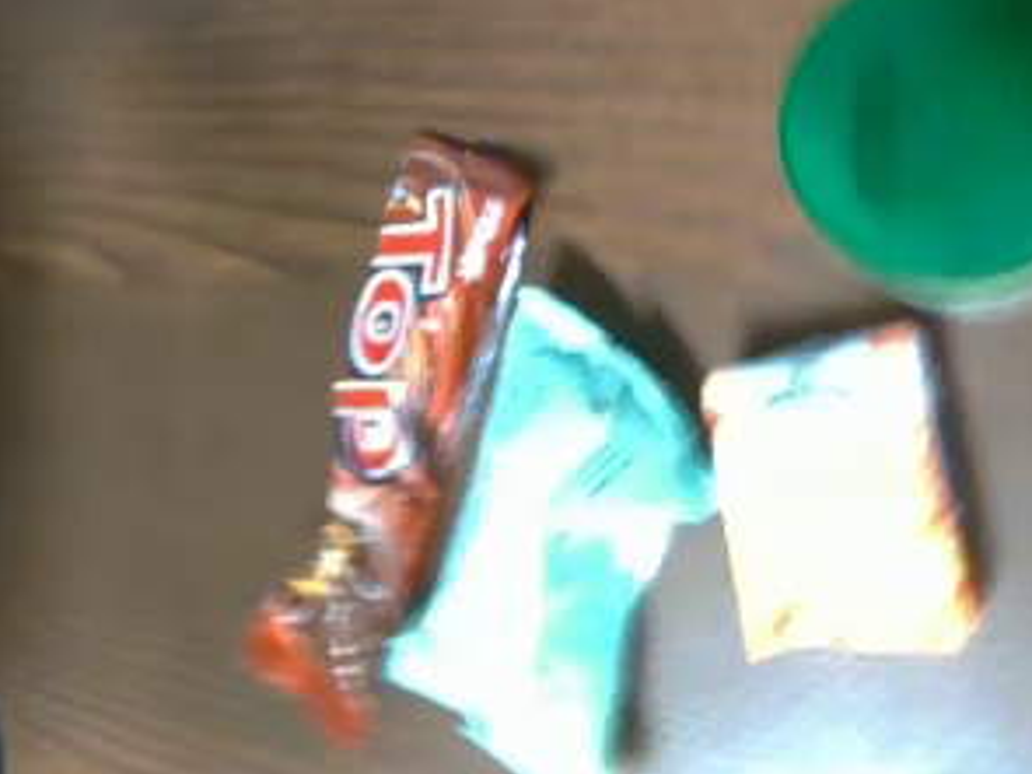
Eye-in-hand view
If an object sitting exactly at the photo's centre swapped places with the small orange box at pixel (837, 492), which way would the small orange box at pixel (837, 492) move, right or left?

Left.

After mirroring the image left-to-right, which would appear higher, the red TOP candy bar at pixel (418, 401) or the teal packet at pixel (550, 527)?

The red TOP candy bar.

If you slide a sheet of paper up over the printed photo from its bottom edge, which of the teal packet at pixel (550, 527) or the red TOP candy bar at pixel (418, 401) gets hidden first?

The teal packet.

